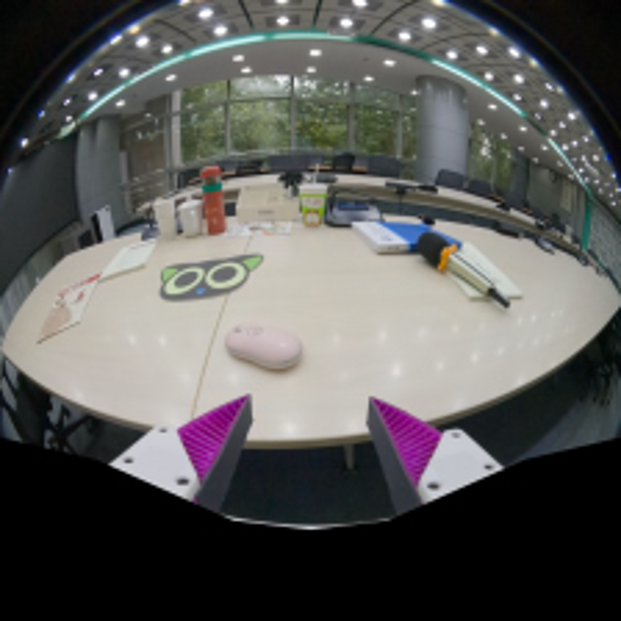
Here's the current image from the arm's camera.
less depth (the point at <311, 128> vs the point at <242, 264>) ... the point at <242, 264>
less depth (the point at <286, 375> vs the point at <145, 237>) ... the point at <286, 375>
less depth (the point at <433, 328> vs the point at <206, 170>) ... the point at <433, 328>
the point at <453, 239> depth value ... 62 cm
